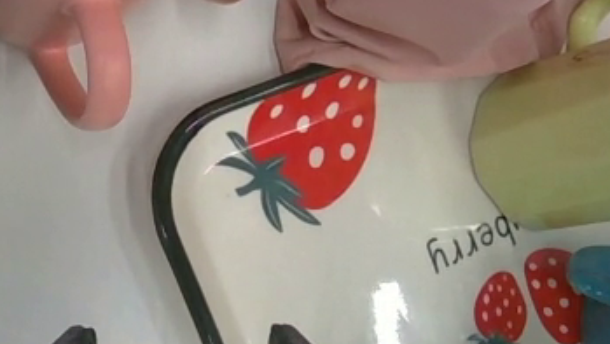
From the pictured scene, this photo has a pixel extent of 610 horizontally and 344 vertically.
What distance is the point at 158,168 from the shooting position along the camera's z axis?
0.295 m

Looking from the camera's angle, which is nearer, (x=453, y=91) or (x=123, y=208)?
(x=123, y=208)

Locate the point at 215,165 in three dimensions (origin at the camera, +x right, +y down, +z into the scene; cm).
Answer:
(-3.9, -0.3, 32.1)

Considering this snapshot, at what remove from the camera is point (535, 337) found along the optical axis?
0.389 metres

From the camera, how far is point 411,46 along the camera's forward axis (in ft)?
1.035

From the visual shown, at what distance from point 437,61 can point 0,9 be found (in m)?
0.168

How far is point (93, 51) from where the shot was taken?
21.6cm

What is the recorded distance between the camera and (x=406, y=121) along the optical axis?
1.222 feet

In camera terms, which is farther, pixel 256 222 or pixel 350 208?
pixel 350 208

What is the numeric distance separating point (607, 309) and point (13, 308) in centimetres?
28.5

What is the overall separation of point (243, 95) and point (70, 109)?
3.61 inches

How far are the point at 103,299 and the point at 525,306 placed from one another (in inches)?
8.36

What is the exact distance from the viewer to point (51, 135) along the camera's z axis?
29.3cm

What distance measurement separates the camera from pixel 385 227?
14.05 inches

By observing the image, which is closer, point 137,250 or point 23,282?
point 23,282

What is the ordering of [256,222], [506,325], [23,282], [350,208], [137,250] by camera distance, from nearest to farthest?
[23,282] < [137,250] < [256,222] < [350,208] < [506,325]

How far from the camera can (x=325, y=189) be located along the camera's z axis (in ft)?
1.132

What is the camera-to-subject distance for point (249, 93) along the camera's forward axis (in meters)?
0.320

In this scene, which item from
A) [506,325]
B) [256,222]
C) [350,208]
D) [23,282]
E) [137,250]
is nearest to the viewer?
[23,282]

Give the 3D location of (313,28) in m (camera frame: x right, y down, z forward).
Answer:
(0.002, -0.060, 0.332)

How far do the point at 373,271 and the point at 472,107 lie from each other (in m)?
0.101

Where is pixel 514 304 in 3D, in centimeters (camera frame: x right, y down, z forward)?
(10.2, 6.6, 38.6)

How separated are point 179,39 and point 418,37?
0.100 metres
